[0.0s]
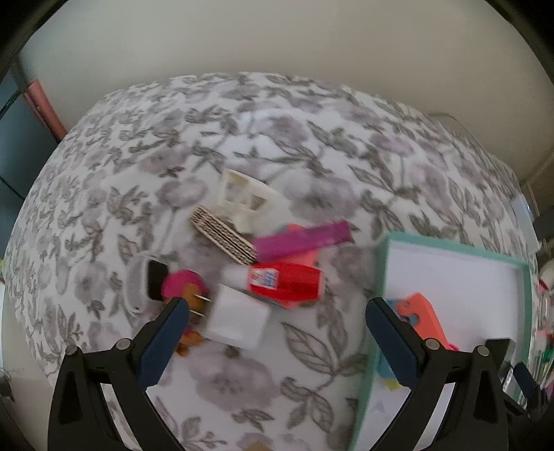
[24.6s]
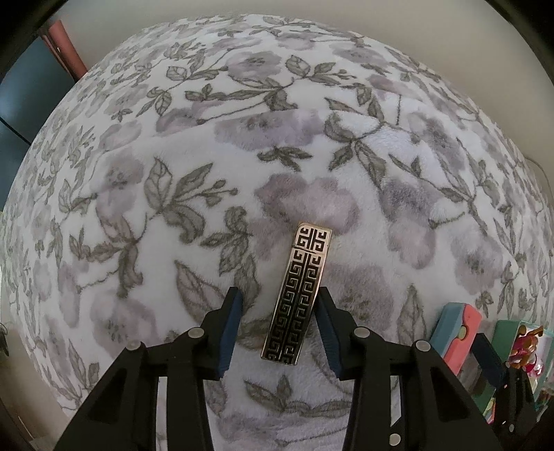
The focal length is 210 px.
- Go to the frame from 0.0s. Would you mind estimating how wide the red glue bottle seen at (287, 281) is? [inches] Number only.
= 1.0
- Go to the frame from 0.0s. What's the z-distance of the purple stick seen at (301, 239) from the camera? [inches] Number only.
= 6.7
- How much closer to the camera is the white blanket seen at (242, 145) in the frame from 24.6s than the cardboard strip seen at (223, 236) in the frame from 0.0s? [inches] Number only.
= 1.7
